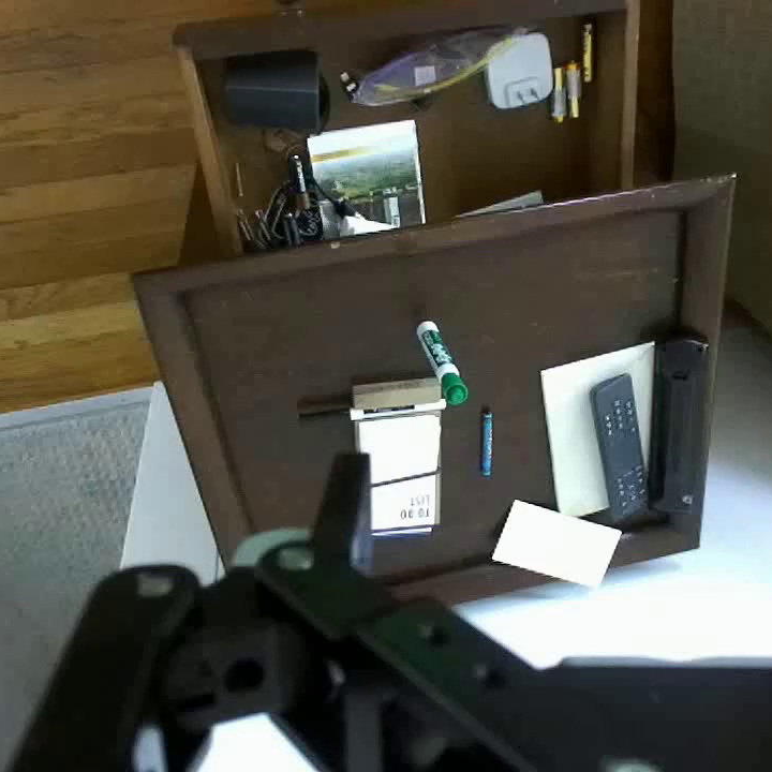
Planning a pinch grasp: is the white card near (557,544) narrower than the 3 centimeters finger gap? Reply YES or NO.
NO

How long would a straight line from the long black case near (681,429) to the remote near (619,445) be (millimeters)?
Straight line: 62 millimeters.

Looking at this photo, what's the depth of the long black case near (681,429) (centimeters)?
Maybe 77.2 centimeters.

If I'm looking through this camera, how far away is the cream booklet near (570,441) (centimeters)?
79.6 centimeters, roughly.

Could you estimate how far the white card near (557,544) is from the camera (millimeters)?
About 853 millimeters from the camera.

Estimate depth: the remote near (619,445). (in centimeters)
Depth: 77.7 centimeters.

